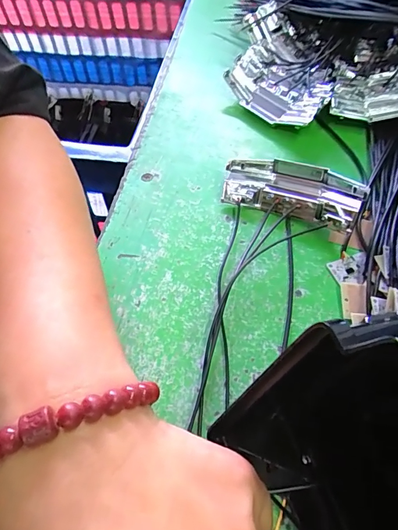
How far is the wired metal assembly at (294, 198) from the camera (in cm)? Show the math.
Edge pixels: (225, 169), (363, 200)
Physical size: about 10.1 cm
Size in pixels = sqrt((363 - 225)^2 + (200 - 169)^2) = 141 px
Focal length: about 400 px
Distance from the camera = focal length * physical size / size in pixels = 400 * 10.1 / 141 = 28.7 cm
